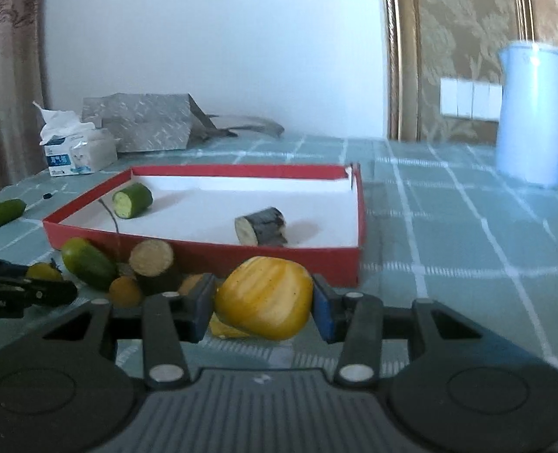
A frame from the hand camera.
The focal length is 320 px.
[request] How much distance separates the camera from the point at (191,303)? In meters, please. A rough figure will do. Number only.
[reply] 0.10
[request] How much distance separates the camera from the point at (292,443)? In meters, please. A rough figure will do. Number only.
[reply] 0.04
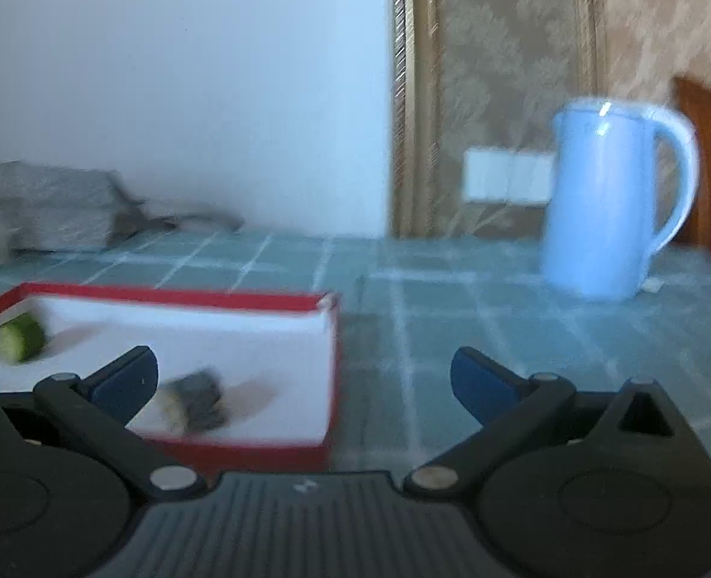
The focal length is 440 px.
[request] How much distance separates the camera from the point at (216,264)? In meters, please. A rough figure will do. Number only.
[reply] 0.55
[request] How much distance separates the camera from the point at (94,245)? In meters, please. A rough figure will do. Number only.
[reply] 0.55
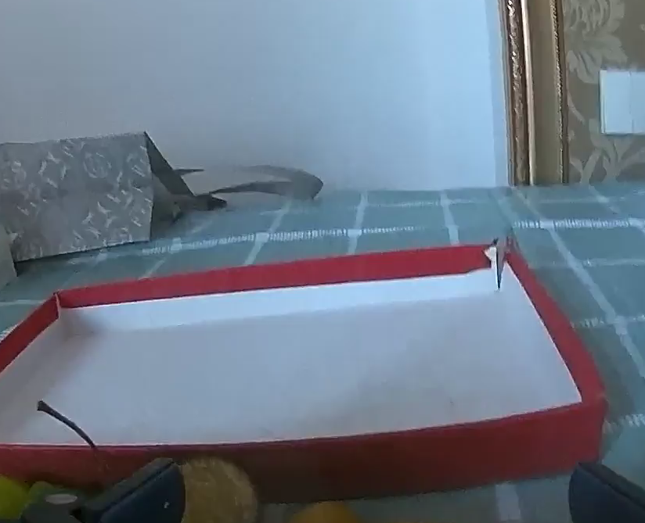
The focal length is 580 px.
[request] How much distance separates the camera from the point at (205,256)? In meters, please. A rough figure will do. Number only.
[reply] 0.55
[request] How much distance separates the camera from the point at (385,445)? In meters, please. A rough figure will do. Number only.
[reply] 0.20
